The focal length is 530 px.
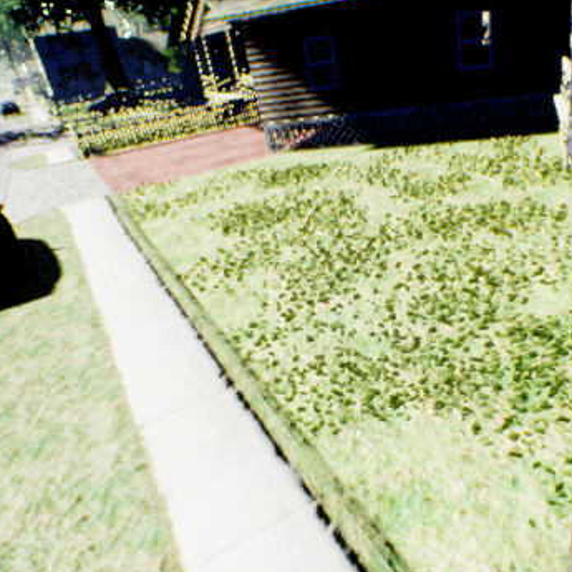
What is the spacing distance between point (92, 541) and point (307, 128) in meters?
17.0

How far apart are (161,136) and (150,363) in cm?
2271

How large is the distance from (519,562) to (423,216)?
325 inches

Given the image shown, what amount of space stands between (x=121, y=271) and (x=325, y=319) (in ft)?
17.0

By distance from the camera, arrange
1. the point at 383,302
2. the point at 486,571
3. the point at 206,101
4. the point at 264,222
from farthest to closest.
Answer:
the point at 206,101
the point at 264,222
the point at 383,302
the point at 486,571

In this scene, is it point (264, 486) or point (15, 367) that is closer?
point (264, 486)

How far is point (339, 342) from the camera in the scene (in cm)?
712

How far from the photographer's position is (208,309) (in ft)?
29.4

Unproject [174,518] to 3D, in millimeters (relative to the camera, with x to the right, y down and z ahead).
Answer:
(-969, 2089, 4769)

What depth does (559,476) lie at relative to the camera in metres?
4.25

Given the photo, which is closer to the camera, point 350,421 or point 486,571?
point 486,571

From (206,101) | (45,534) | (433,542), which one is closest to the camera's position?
(433,542)

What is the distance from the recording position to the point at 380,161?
16.3 meters

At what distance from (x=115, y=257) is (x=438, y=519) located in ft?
31.6

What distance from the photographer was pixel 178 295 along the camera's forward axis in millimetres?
9441

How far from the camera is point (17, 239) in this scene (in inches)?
574

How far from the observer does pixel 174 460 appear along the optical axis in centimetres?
550

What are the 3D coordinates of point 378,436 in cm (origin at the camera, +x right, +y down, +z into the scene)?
(97, 155, 525)

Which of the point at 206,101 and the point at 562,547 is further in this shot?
the point at 206,101

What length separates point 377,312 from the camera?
25.1ft

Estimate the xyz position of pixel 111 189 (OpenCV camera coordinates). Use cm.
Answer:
(-579, -320, 1951)

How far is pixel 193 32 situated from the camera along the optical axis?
122 ft

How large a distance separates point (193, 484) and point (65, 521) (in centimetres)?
117
